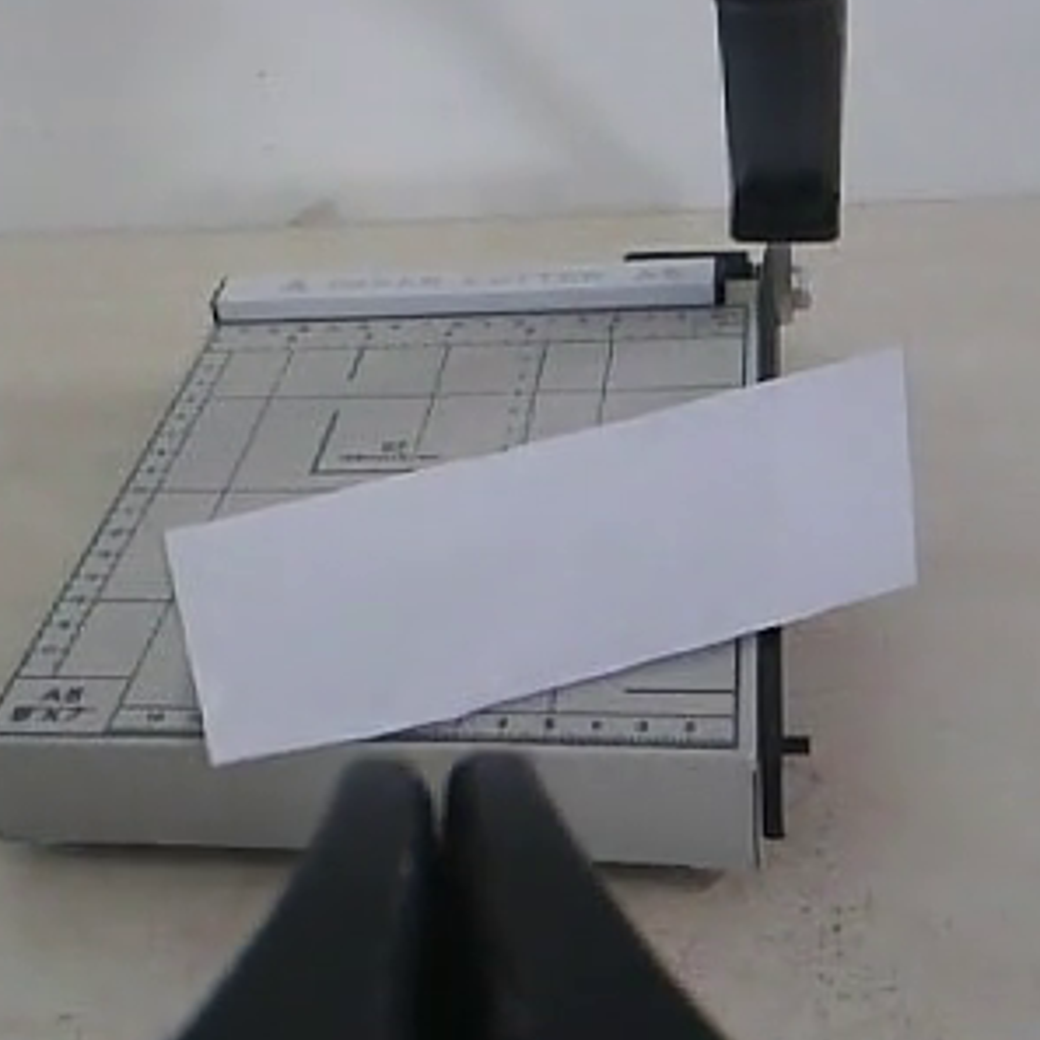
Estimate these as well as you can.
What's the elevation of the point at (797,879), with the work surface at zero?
Measured up from the work surface, the point at (797,879) is at 0.000 meters.
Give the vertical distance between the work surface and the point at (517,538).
Measured up from the work surface, the point at (517,538) is at 0.039 meters.
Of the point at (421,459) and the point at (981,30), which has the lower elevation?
The one that's lower is the point at (421,459).
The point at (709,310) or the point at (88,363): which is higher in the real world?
Of the point at (709,310) and the point at (88,363), the point at (709,310) is higher.
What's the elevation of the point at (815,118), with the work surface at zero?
Measured up from the work surface, the point at (815,118) is at 0.178 meters.
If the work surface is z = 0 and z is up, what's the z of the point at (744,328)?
Relative to the work surface, the height of the point at (744,328) is 0.036 meters.
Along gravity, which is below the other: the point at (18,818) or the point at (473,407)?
The one that's lower is the point at (18,818).
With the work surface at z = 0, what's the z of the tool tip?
The tool tip's height over the work surface is 0.195 meters.
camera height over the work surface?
The camera is 0.283 meters above the work surface.
